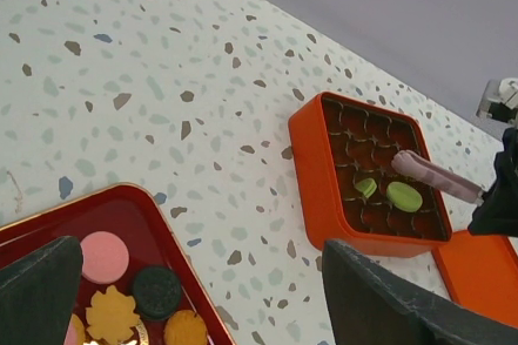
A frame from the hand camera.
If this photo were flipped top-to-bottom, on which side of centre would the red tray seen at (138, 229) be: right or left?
left
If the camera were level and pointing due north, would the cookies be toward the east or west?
west
